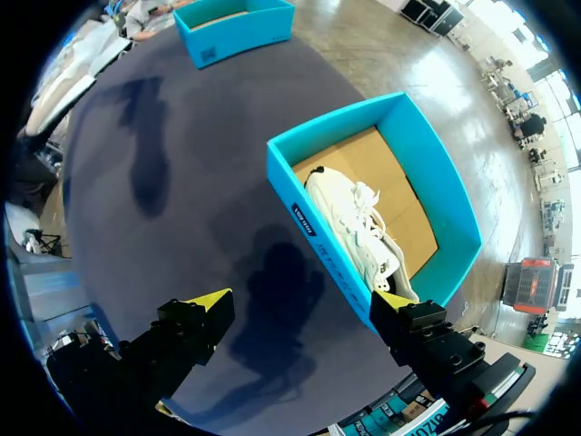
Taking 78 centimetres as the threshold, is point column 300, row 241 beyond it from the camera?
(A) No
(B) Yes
A
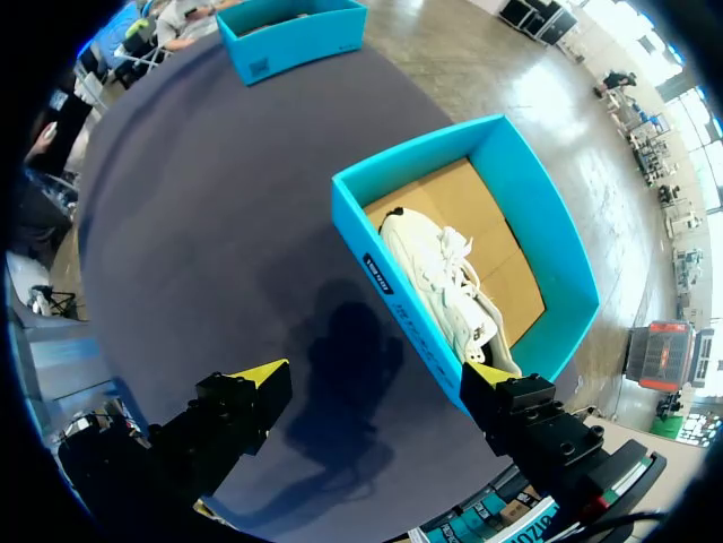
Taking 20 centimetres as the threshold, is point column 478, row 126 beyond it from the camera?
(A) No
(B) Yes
B
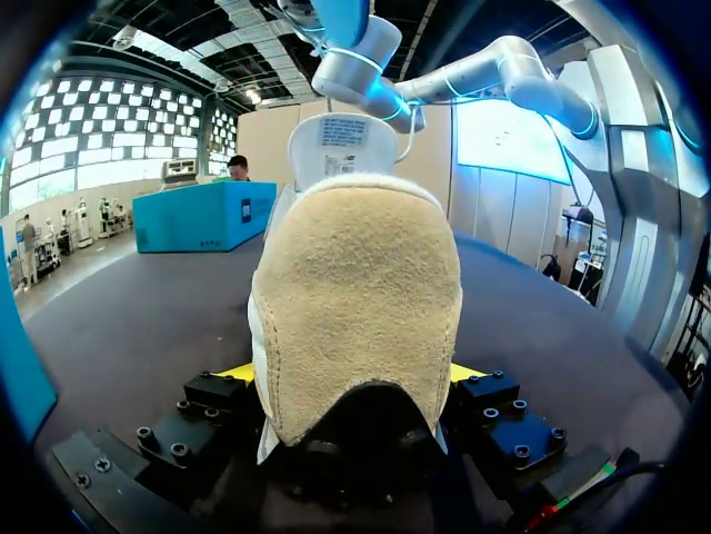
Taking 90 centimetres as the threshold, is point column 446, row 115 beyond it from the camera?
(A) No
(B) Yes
B
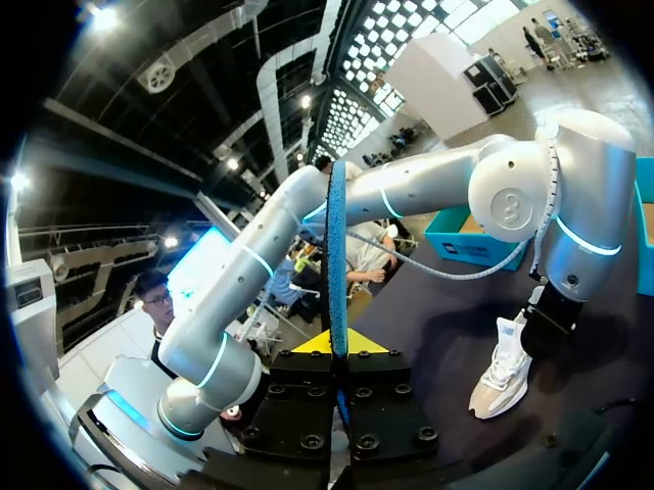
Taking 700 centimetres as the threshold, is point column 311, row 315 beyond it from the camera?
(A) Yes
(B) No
B
